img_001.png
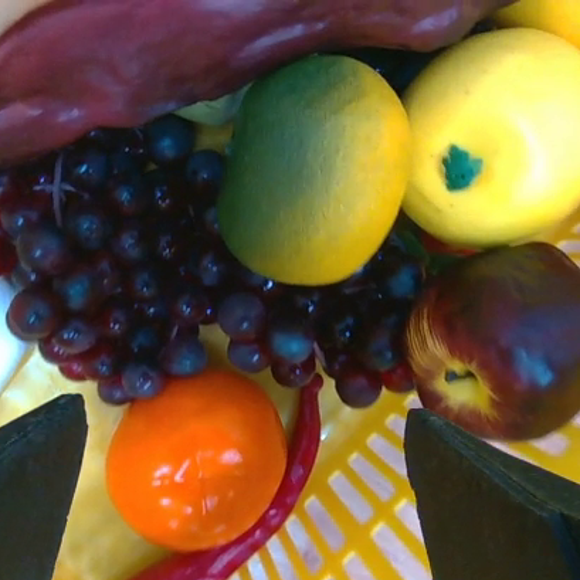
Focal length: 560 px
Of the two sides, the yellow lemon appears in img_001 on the right.
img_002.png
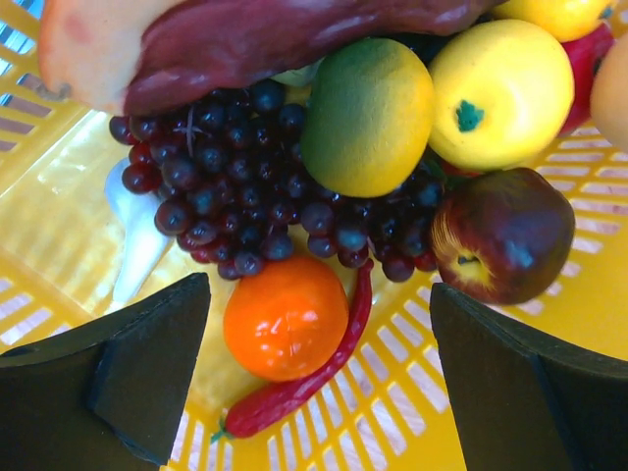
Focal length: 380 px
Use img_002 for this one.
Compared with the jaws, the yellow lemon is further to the right in the image.
